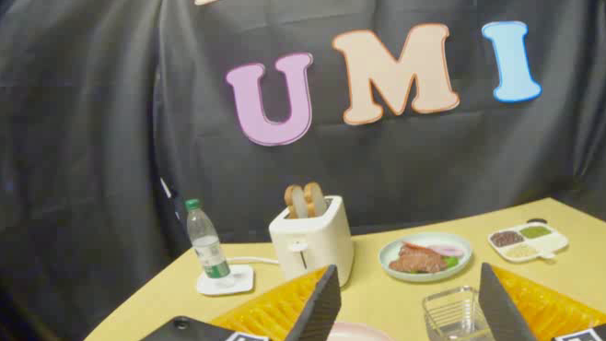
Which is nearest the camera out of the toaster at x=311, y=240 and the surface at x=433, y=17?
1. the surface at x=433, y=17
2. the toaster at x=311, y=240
2
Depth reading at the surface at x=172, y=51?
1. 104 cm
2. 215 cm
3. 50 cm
1
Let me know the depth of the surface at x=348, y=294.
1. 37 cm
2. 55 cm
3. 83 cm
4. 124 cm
2
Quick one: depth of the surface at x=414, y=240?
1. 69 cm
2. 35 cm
1
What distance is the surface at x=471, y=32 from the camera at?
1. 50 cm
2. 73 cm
2
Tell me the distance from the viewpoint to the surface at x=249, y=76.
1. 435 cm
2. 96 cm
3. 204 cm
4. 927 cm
2
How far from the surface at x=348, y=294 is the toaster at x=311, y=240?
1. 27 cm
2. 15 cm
2
